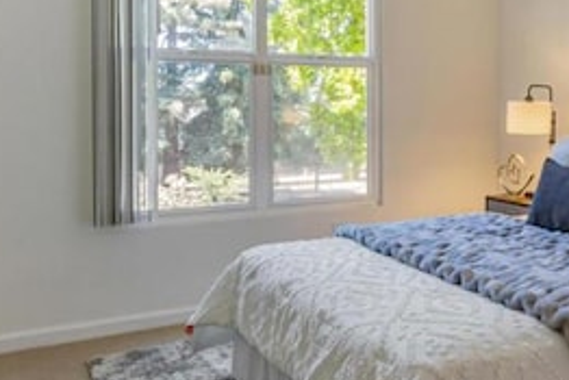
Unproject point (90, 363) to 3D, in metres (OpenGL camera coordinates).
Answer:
(-0.82, -0.74, -3.46)

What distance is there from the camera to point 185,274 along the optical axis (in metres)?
4.03

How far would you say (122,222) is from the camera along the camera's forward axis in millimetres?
3775

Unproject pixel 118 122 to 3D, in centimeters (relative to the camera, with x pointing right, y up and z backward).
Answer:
(-79, 35, -367)

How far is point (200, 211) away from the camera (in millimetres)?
4022

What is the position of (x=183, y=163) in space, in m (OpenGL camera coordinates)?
(-0.52, 0.16, -3.94)

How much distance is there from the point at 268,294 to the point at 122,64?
5.65ft

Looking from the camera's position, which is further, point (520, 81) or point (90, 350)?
point (520, 81)

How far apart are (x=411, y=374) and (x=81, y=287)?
8.44ft

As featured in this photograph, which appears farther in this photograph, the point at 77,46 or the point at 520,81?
the point at 520,81

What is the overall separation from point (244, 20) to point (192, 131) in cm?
68

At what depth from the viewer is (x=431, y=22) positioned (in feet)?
14.3

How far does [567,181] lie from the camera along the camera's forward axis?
267 cm

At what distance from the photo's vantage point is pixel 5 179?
3681mm

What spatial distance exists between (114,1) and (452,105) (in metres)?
2.18

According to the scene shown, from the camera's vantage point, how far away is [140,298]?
3960 mm

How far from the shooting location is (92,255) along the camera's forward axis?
3861 mm

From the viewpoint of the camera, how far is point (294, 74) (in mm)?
4116

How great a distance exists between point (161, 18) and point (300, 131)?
1008 millimetres

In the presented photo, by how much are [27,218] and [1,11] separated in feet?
3.28

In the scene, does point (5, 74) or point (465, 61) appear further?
point (465, 61)
